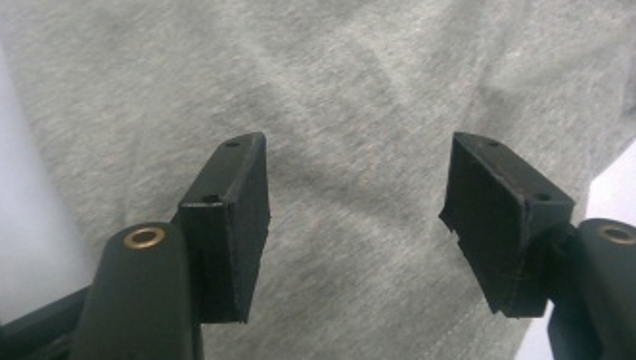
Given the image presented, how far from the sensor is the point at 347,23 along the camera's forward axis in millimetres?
177

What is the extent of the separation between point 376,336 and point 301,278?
2.9 cm

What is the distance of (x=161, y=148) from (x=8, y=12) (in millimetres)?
85

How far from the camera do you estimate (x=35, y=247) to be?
0.123 meters

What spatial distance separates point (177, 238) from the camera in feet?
0.251

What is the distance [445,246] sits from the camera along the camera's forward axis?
14.1 centimetres

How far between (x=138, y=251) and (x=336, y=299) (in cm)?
7.2

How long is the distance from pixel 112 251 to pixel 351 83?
4.40 inches

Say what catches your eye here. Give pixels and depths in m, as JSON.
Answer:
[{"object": "shorts", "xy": [315, 58], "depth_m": 0.165}]

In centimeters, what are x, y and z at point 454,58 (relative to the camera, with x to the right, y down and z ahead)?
(6.0, -5.3, 18.1)

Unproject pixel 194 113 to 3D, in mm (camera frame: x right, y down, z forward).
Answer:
(-41, -22, 143)

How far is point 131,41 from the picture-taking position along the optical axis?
6.37 inches

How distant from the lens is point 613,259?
0.216 feet

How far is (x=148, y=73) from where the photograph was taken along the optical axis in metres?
0.156

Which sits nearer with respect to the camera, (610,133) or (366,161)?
(366,161)

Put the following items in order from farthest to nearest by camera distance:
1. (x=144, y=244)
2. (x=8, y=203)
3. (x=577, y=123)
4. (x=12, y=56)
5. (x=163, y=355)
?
(x=577, y=123) → (x=12, y=56) → (x=8, y=203) → (x=144, y=244) → (x=163, y=355)

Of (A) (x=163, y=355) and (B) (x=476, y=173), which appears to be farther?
(B) (x=476, y=173)

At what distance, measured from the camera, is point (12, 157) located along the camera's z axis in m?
0.133
